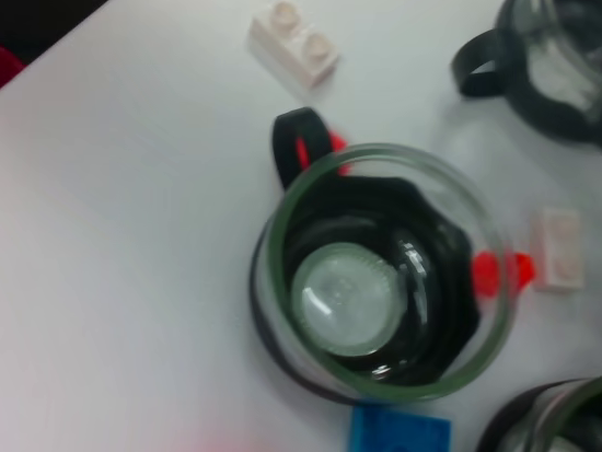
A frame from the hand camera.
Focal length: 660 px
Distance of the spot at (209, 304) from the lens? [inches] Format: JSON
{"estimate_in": 8.6}
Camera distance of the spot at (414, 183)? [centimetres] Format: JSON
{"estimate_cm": 21.7}
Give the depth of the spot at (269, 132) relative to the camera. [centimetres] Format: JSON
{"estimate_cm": 24.2}
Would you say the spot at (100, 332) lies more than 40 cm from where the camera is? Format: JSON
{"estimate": false}
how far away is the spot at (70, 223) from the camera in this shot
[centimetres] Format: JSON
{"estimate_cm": 21.6}
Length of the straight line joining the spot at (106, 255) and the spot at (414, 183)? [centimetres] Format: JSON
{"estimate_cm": 10.2}
